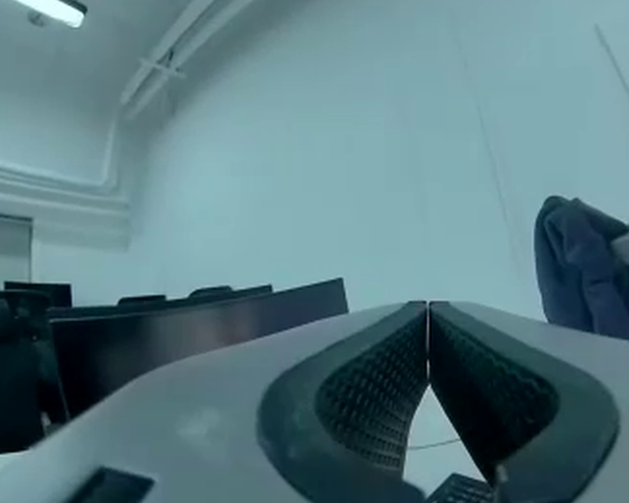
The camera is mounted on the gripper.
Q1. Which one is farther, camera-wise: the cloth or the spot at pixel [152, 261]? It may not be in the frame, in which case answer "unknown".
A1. spot at pixel [152, 261]

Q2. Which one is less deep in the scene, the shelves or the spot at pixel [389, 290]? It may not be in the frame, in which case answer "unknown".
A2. unknown

